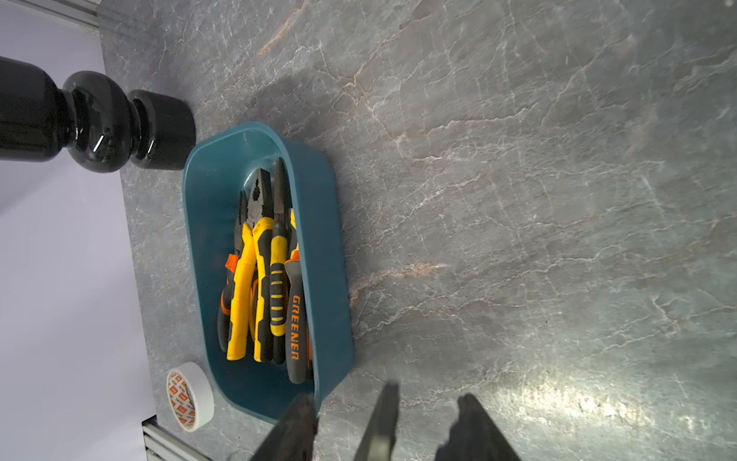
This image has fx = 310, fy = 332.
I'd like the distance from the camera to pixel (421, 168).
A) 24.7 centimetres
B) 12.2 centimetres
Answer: A)
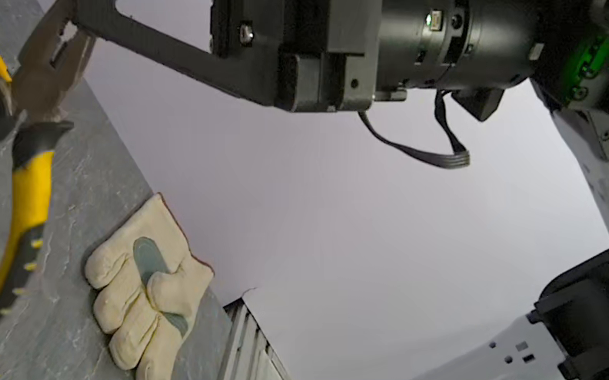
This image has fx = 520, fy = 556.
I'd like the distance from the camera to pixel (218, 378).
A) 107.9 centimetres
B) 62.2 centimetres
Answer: B)
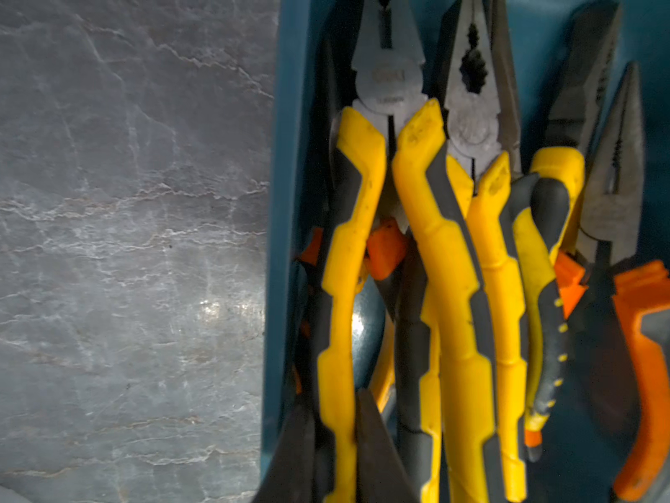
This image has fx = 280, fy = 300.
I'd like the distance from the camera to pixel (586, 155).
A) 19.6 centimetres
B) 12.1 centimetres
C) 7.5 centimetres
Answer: B)
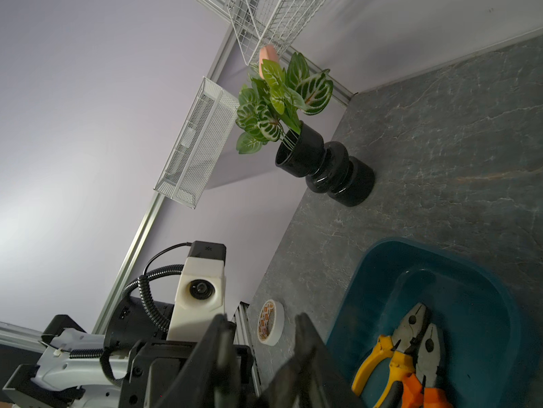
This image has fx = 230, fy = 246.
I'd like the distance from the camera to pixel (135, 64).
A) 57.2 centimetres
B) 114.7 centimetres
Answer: A)
